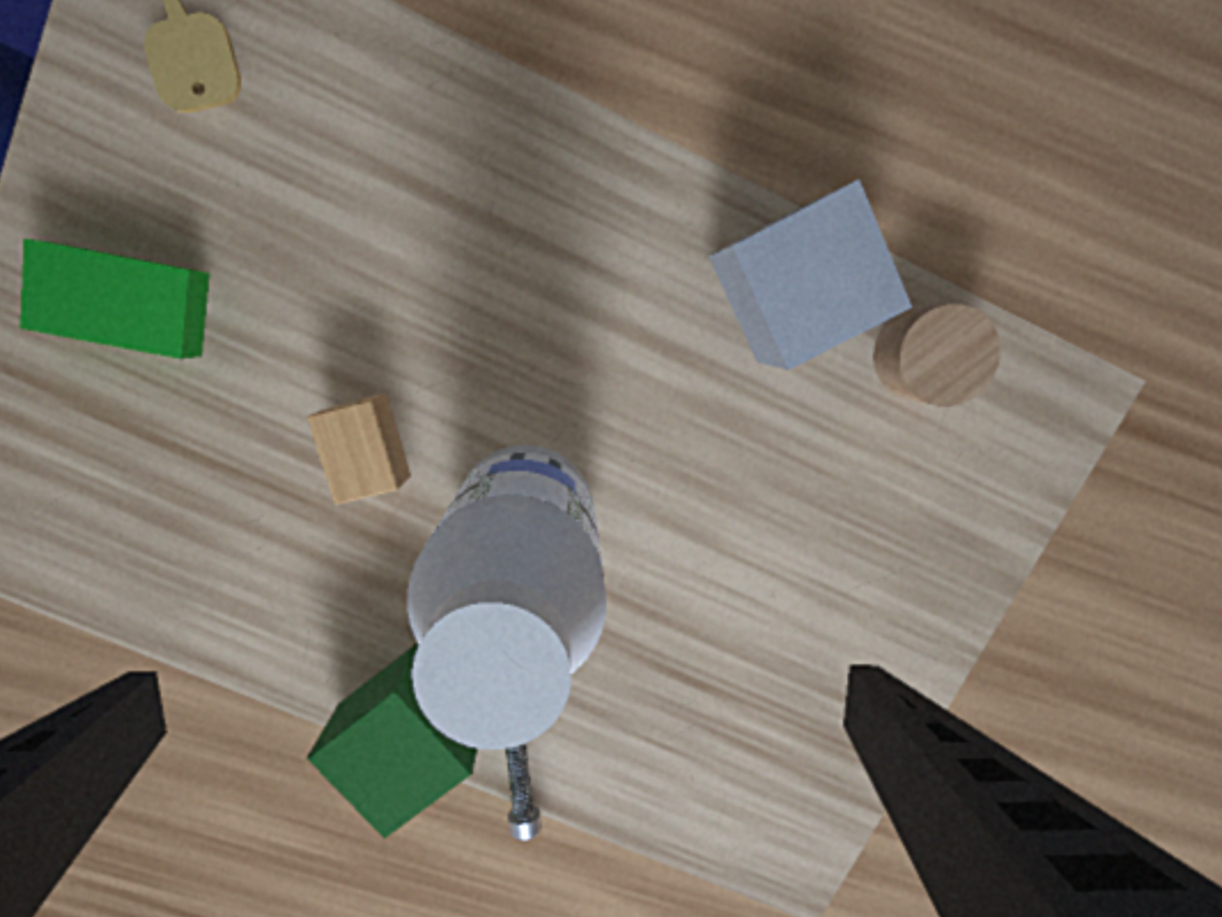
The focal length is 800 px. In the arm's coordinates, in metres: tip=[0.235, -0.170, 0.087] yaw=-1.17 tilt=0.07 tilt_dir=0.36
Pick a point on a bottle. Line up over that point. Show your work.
Bottle: at (504, 612)
Where the gripper would land: (516, 630)
Offset right in the picture ~ -0.002 m
Offset up in the picture ~ 0.004 m
Picture right, in the arm's axes = (cos(yaw), sin(yaw)) = (cos(-1.17), sin(-1.17)) = (0.390, -0.921)
Picture up, in the arm's axes = (-sin(yaw), cos(yaw)) = (0.921, 0.390)
Move = offset right * picture right + offset up * picture up = -0.002 * (0.390, -0.921) + 0.004 * (0.921, 0.390) = (0.003, 0.003) m
New position = tip + move = (0.235, -0.170) + (0.003, 0.003) = (0.238, -0.167) m
Distance to move = sqrt(0.003**2 + 0.003**2) = 0.004 m
Lined up already (within 0.02 m)? 0.004 < 0.02, so yes
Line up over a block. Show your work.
Block: at (359, 449)
Where the gripper would land: (516, 630)
Offset right in the picture ~ -0.055 m
Offset up in the picture ~ 0.017 m
Picture right, in the arm's axes = (cos(yaw), sin(yaw)) = (cos(-1.17), sin(-1.17)) = (0.390, -0.921)
Picture up, in the arm's axes = (-sin(yaw), cos(yaw)) = (0.921, 0.390)
Move = offset right * picture right + offset up * picture up = -0.055 * (0.390, -0.921) + 0.017 * (0.921, 0.390) = (-0.006, 0.057) m
New position = tip + move = (0.235, -0.170) + (-0.006, 0.057) = (0.229, -0.113) m
Distance to move = sqrt((-0.006)**2 + 0.057**2) = 0.057 m
Lined up already (within 0.02 m)? 0.057 >= 0.02, so no
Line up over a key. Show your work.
Key: at (189, 49)
Where the gripper would land: (516, 630)
Offset right in the picture ~ -0.103 m
Offset up in the picture ~ 0.138 m
Picture right, in the arm's axes = (cos(yaw), sin(yaw)) = (cos(-1.17), sin(-1.17)) = (0.390, -0.921)
Picture up, in the arm's axes = (-sin(yaw), cos(yaw)) = (0.921, 0.390)
Move = offset right * picture right + offset up * picture up = -0.103 * (0.390, -0.921) + 0.138 * (0.921, 0.390) = (0.087, 0.149) m
New position = tip + move = (0.235, -0.170) + (0.087, 0.149) = (0.322, -0.021) m
Distance to move = sqrt(0.087**2 + 0.149**2) = 0.173 m
Lined up already (within 0.02 m)? 0.173 >= 0.02, so no
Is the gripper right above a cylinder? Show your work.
Cylinder: at (938, 355)
Where the gripper would land: (516, 630)
Offset right in the picture ~ 0.125 m
Offset up in the picture ~ 0.045 m
Picture right, in the arm's axes = (cos(yaw), sin(yaw)) = (cos(-1.17), sin(-1.17)) = (0.390, -0.921)
Picture up, in the arm's axes = (-sin(yaw), cos(yaw)) = (0.921, 0.390)
Move = offset right * picture right + offset up * picture up = 0.125 * (0.390, -0.921) + 0.045 * (0.921, 0.390) = (0.090, -0.098) m
New position = tip + move = (0.235, -0.170) + (0.090, -0.098) = (0.325, -0.268) m
Distance to move = sqrt(0.090**2 + (-0.098)**2) = 0.133 m
Lined up (within 0.02 m)? 0.133 >= 0.02, so no
